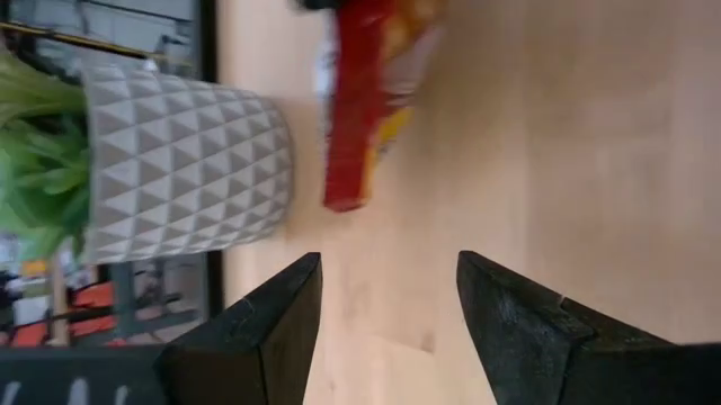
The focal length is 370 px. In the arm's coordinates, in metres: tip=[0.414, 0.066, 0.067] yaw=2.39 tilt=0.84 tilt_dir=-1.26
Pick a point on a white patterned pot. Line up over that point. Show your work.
White patterned pot: pixel (192, 140)
Spot straight below the gripper: (502, 251)
Gap right in the picture ≈ -0.157 m
Gap up in the picture ≈ 0.061 m
Picture right, in the arm's axes = (cos(yaw), sin(yaw)) = (cos(2.39), sin(2.39)) = (-0.731, 0.683)
Picture up, in the arm's axes = (-sin(yaw), cos(yaw)) = (-0.683, -0.731)
Move = gap right × picture right + gap up × picture up = -0.157 × (-0.731, 0.683) + 0.061 × (-0.683, -0.731) = (0.073, -0.152) m
New position = tip + move = (0.414, 0.066) + (0.073, -0.152) = (0.487, -0.086) m
Distance to move = √(0.073² + (-0.152)²) = 0.169 m
Lined up before the move (within 0.02 m)? 0.169 ≥ 0.02, so no
